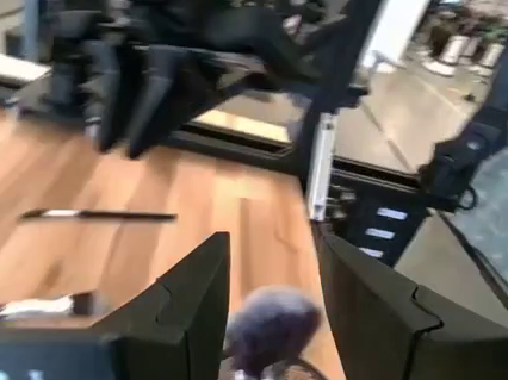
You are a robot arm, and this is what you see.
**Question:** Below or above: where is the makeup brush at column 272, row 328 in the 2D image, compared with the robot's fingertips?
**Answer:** below

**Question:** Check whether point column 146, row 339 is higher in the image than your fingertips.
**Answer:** no

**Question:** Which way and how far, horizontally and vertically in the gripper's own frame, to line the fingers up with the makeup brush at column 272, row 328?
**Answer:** right 0.2 cm / down 7.3 cm

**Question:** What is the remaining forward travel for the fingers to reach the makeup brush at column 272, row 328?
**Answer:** approximately 5.7 cm

